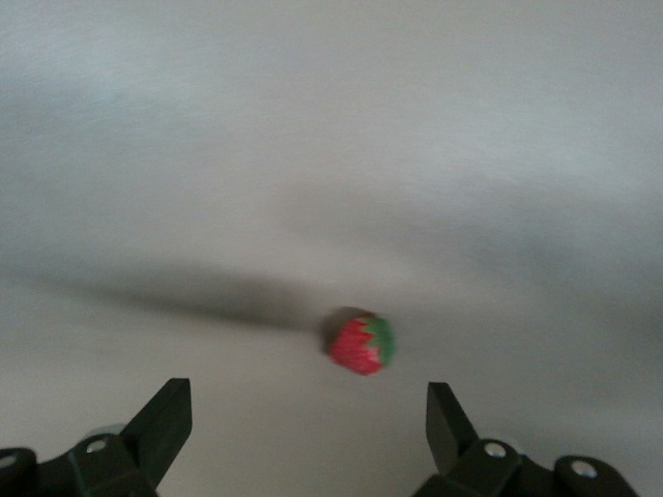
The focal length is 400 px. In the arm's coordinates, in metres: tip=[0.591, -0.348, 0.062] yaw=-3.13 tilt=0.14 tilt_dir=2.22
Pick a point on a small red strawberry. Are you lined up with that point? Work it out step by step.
Small red strawberry: at (363, 347)
Spot straight below the gripper: (306, 338)
Gap right in the picture ≈ 0.030 m
Gap up in the picture ≈ 0.002 m
Picture right, in the arm's axes = (cos(yaw), sin(yaw)) = (cos(-3.13), sin(-3.13)) = (-1.000, -0.012)
Picture up, in the arm's axes = (-sin(yaw), cos(yaw)) = (0.012, -1.000)
Move = gap right × picture right + gap up × picture up = 0.030 × (-1.000, -0.012) + 0.002 × (0.012, -1.000) = (-0.030, -0.002) m
New position = tip + move = (0.591, -0.348) + (-0.030, -0.002) = (0.561, -0.350) m
Length of the move = √((-0.030)² + (-0.002)²) = 0.030 m
Lined up (within 0.02 m)? 0.030 ≥ 0.02, so no
